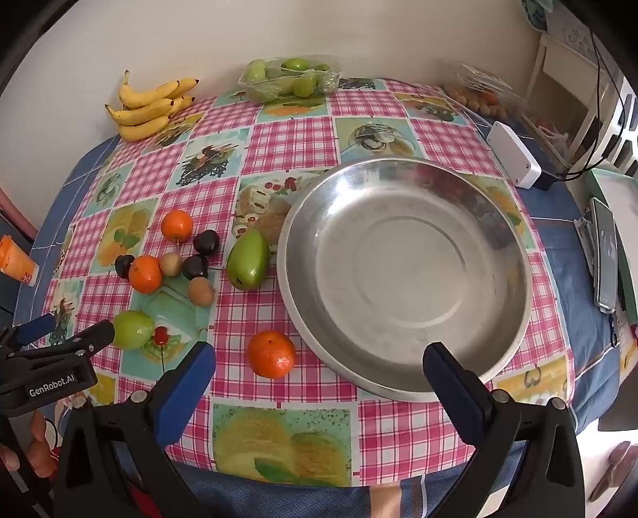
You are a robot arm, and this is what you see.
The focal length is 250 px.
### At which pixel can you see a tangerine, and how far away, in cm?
(271, 354), 16.0 cm

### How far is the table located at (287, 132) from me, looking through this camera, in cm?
30.8

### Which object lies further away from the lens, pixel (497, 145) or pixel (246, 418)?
pixel (497, 145)

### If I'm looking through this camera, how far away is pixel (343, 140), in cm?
29.1

